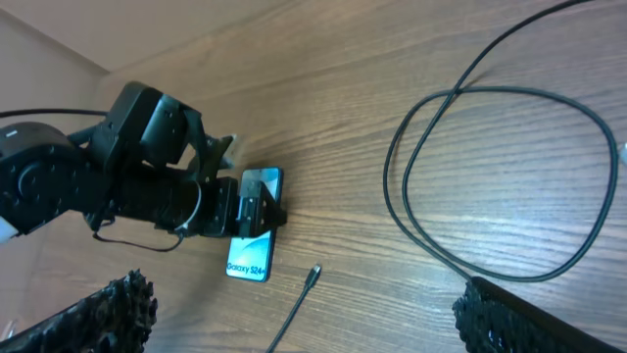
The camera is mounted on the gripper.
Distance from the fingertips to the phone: 14.0in.
